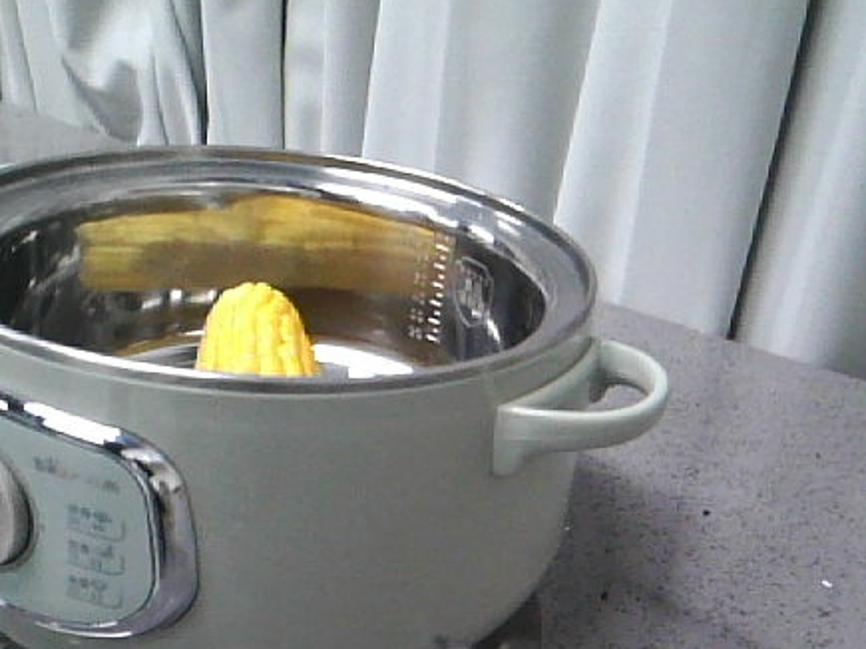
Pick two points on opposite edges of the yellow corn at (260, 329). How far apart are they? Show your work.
True size ≈ 4.2 cm
Edge pixels: (204, 329), (305, 329)
Apparent size = 305 - 204 = 101 px
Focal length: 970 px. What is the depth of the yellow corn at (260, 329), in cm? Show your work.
Distance = focal length * true size / apparent size = 970 * 4.2 / 101 = 40.3 cm
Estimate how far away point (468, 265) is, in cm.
44.2
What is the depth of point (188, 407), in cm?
26.0
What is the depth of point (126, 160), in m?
0.423
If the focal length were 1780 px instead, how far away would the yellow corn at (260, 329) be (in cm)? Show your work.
Distance = focal length * true size / apparent size = 1780 * 4.2 / 101 = 74.0 cm
